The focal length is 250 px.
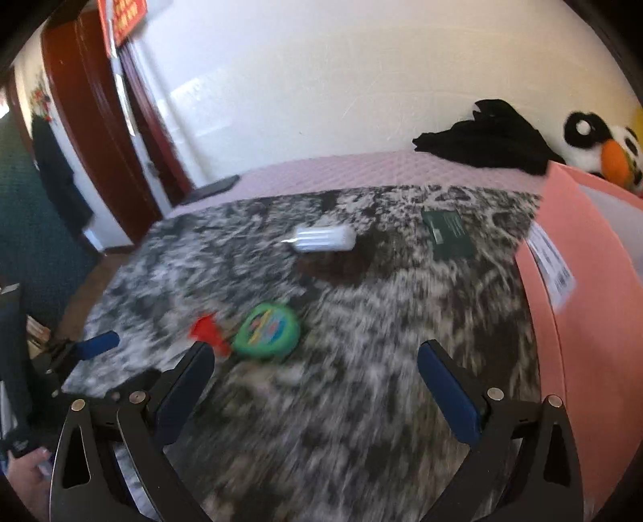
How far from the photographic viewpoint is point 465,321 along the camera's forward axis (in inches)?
7.81

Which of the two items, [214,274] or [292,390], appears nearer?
[292,390]

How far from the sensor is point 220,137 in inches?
26.13

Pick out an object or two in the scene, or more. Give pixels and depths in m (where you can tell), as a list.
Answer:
- black phone [213,187]: 0.585 m
- dark green card [448,233]: 0.273 m
- pink quilt [362,171]: 0.432 m
- pink box [583,321]
- white cylinder [322,238]: 0.281 m
- panda plush [603,147]

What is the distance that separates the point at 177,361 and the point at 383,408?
8.95 inches

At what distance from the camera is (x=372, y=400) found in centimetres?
17.6

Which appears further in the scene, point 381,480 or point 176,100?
point 176,100

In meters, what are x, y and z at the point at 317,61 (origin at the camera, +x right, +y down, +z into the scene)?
(0.004, -0.505, 0.430)

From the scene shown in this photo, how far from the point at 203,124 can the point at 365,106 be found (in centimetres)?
51.4

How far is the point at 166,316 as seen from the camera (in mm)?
297

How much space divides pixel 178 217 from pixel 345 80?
1.706ft

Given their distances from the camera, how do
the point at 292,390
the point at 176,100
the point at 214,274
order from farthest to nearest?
the point at 176,100
the point at 214,274
the point at 292,390

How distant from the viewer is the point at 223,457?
0.16 metres

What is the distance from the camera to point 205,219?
0.46m

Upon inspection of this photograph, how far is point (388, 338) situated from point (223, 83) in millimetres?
753

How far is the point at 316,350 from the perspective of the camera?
220 mm

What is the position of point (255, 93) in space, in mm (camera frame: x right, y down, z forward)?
(-164, -489, 531)

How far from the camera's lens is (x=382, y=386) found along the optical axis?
182 mm
